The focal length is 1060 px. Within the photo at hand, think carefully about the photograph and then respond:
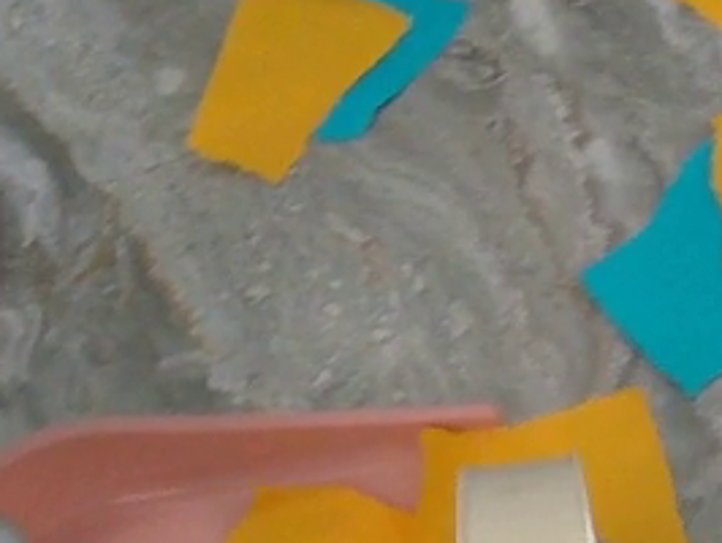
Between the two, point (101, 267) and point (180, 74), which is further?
point (180, 74)

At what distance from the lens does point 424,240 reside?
29.6 centimetres

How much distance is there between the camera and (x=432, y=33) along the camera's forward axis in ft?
1.078

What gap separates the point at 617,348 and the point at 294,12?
0.497 feet

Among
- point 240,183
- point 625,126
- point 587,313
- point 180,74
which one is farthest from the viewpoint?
point 180,74

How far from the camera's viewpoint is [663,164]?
11.40 inches

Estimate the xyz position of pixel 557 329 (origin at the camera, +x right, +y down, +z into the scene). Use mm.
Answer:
(52, 15, 274)

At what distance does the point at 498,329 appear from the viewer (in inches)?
10.95

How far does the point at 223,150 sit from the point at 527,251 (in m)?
0.096

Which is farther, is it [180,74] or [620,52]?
[180,74]

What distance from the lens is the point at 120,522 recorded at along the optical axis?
274 millimetres

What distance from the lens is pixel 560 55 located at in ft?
1.032

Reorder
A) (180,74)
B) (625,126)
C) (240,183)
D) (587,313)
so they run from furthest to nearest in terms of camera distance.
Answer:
(180,74) → (240,183) → (625,126) → (587,313)

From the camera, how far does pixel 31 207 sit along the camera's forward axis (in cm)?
33.1

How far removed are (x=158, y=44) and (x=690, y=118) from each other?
168 mm

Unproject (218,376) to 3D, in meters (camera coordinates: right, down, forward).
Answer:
(-0.037, 0.028, 0.291)

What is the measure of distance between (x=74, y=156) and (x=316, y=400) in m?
0.114

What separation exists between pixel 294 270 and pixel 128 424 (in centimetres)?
6.1

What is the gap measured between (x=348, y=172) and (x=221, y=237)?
0.040 m

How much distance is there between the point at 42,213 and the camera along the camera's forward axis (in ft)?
1.083

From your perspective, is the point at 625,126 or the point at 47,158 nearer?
the point at 625,126

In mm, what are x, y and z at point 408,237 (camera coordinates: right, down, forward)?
(14, -9, 298)

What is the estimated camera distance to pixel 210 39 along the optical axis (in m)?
0.348
